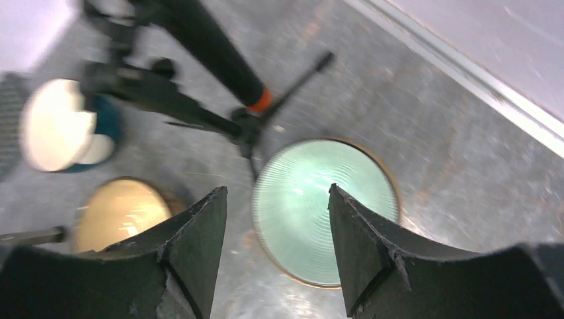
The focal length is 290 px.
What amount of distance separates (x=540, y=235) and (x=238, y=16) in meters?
0.376

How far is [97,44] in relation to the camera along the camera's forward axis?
418 mm

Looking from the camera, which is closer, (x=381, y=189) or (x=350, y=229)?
(x=350, y=229)

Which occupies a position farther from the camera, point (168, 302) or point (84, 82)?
point (84, 82)

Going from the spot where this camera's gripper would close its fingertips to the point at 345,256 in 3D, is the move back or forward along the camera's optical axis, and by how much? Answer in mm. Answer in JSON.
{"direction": "back", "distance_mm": 37}

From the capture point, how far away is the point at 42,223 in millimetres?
414

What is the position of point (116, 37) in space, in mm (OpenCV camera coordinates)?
(-90, -67, 156)

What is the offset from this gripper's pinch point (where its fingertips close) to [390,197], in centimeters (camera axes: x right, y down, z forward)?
(7.9, 0.9, 5.2)

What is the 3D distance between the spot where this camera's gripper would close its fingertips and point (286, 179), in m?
0.090

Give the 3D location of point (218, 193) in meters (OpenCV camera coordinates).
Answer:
(-0.028, 0.015, 0.132)

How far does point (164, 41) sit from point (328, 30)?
219mm

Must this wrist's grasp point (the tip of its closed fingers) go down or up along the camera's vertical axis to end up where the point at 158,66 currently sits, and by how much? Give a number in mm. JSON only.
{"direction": "up", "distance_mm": 73}

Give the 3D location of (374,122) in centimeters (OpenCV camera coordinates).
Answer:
(9.4, -3.8, 28.7)

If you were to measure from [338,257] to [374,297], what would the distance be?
0.155ft

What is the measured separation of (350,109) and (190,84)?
200mm

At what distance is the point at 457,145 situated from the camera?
263 mm

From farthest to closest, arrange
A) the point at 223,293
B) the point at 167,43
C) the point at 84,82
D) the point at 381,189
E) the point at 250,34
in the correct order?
the point at 167,43 → the point at 250,34 → the point at 223,293 → the point at 381,189 → the point at 84,82

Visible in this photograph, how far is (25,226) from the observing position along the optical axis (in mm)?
424

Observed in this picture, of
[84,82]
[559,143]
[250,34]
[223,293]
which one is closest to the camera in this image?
[84,82]

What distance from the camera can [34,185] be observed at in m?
0.428

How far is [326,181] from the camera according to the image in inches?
9.28

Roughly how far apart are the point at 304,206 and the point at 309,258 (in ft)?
0.138

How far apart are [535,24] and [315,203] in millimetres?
247

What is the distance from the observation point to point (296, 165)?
0.768 ft

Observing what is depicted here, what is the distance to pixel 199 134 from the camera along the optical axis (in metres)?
0.348

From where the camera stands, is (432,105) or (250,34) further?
(250,34)

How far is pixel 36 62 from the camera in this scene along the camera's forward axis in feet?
1.508
